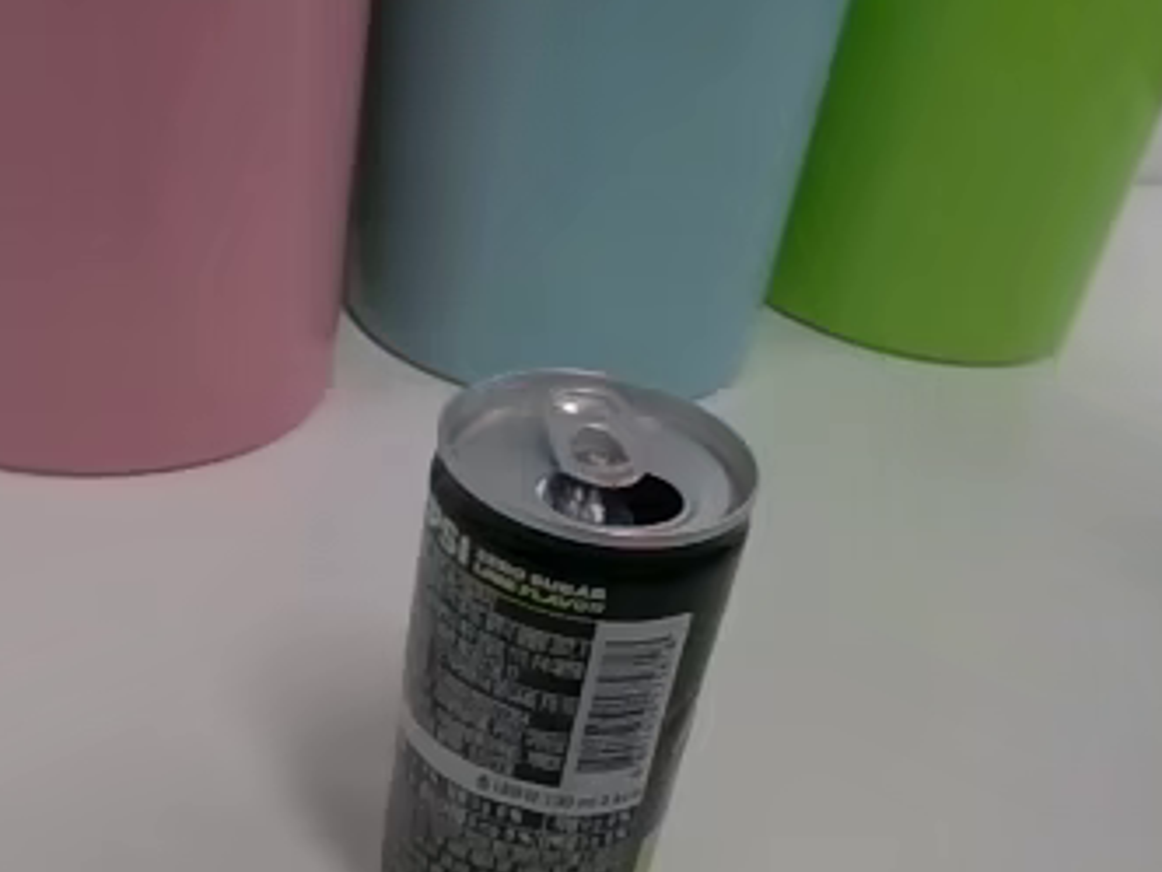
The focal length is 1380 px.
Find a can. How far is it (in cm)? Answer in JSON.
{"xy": [575, 579], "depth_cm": 20.5}
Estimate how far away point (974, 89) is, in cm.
47.4
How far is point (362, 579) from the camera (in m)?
0.362
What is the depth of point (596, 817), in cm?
23.4
